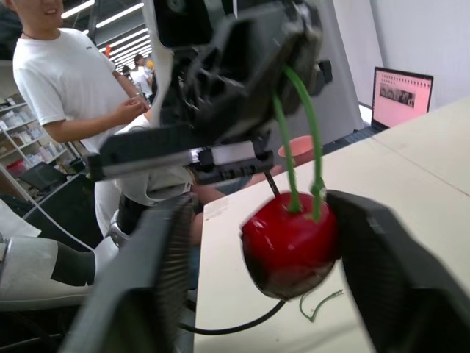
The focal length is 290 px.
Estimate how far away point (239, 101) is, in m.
0.078
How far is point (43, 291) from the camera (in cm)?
26.2
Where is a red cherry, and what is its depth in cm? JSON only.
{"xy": [291, 253], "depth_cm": 7.8}
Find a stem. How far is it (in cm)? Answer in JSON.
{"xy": [294, 206], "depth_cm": 8.3}
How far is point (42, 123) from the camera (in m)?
0.934
